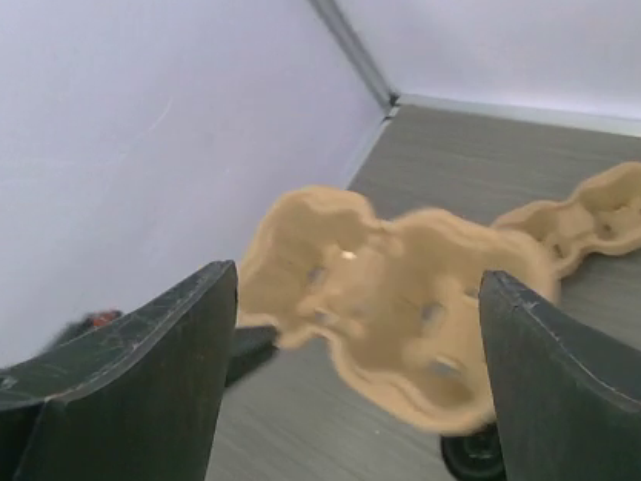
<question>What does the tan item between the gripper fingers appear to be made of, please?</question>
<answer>Moulded paper pulp</answer>
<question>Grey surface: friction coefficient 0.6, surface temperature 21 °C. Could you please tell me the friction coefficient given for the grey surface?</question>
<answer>The friction coefficient given for the grey surface is 0.6.</answer>
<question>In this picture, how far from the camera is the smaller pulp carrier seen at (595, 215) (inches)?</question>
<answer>Around 27.1 inches.</answer>
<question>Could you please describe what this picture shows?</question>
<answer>Two dark gripper fingers frame a blurry tan moulded carrier above a grey surface, with another tan moulded piece at the right and pale walls behind.</answer>
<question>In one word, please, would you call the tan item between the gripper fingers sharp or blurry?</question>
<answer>Blurry</answer>
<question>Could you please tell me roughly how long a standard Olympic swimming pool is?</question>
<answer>50 metres</answer>
